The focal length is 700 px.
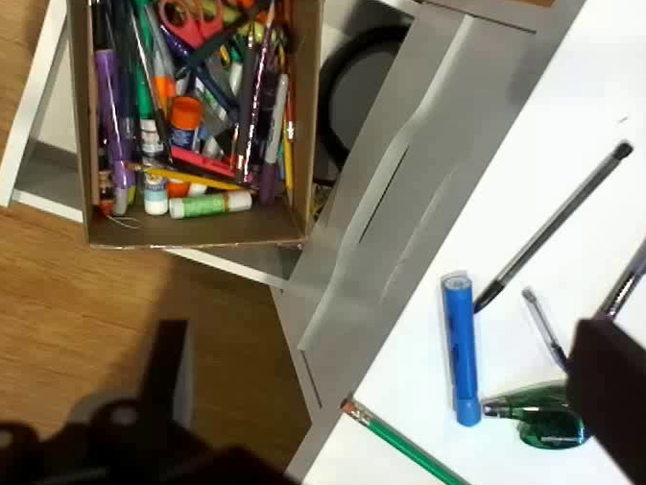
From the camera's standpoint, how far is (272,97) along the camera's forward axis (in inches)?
25.24

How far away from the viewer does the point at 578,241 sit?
485 millimetres

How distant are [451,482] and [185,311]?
0.808 m

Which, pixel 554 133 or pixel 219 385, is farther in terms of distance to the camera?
pixel 219 385

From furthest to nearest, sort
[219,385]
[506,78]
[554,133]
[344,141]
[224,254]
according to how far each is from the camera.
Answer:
[219,385] > [344,141] > [224,254] > [506,78] > [554,133]

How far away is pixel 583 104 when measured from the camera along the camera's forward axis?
1.473 ft

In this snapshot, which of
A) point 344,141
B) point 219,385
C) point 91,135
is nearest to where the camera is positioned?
point 91,135

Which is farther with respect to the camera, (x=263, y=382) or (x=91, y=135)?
(x=263, y=382)

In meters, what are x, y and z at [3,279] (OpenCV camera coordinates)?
(-0.553, 0.064, 1.168)

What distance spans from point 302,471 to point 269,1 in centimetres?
39.7

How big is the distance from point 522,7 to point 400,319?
0.231 metres

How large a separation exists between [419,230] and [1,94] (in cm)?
81.3

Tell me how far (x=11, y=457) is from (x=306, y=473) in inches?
18.01

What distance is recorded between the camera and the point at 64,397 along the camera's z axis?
4.227ft

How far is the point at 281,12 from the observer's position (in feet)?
2.052

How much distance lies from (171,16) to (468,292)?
34.1 centimetres

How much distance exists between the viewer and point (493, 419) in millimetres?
535

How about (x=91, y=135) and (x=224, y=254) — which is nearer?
(x=91, y=135)

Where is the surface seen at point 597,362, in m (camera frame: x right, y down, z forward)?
(0.057, 0.025, 0.154)

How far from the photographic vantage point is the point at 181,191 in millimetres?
673

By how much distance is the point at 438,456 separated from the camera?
1.772 ft

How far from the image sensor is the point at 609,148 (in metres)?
0.463

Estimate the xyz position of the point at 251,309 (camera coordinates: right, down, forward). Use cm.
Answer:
(-13.5, 12.5, 130.0)
